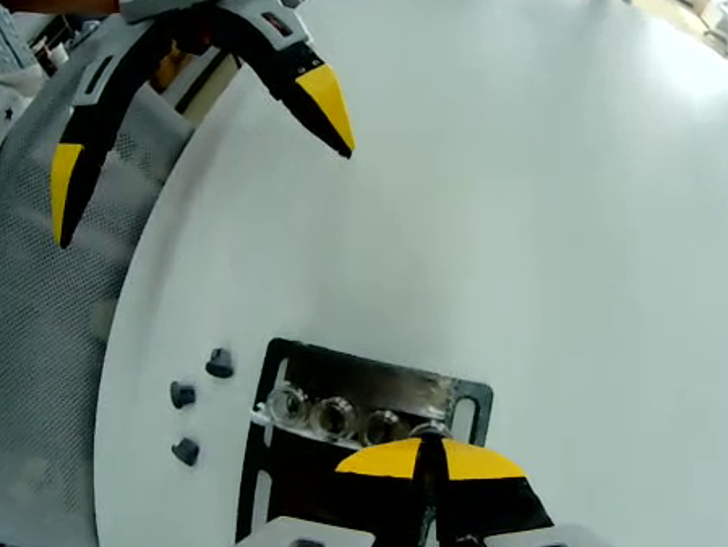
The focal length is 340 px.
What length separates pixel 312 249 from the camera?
22.7 centimetres

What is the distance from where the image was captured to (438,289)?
0.207 metres

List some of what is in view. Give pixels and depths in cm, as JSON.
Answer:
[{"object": "vials", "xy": [323, 417], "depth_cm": 14.4}]

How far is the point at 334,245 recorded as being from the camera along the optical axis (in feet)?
0.739

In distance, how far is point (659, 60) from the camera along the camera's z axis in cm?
27.6

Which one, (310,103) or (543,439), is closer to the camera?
(310,103)

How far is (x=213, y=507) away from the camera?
0.579ft

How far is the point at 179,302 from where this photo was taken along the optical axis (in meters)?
0.227

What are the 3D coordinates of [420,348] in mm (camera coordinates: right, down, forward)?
(33, 44, 197)

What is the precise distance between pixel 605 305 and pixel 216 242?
0.914 ft

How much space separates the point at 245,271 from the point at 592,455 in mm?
259

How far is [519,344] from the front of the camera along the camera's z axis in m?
0.189

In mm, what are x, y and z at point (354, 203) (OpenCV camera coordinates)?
(-7, -48, 234)

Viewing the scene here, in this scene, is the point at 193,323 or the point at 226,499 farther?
the point at 193,323

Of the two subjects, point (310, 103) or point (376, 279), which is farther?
point (376, 279)

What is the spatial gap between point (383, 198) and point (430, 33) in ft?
0.737

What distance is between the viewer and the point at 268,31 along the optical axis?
0.141 m

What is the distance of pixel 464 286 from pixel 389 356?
63mm
